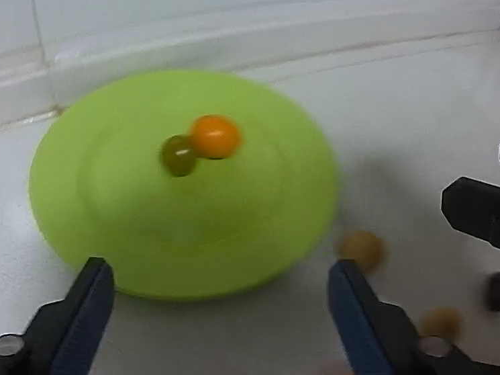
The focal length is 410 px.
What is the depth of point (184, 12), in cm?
35.6
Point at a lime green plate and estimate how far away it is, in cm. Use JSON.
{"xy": [92, 201], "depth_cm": 26.9}
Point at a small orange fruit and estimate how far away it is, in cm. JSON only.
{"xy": [217, 136], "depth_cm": 29.3}
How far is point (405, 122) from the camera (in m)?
0.363
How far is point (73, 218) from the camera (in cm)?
25.1
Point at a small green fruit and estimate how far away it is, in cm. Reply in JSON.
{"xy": [179, 156], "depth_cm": 28.6}
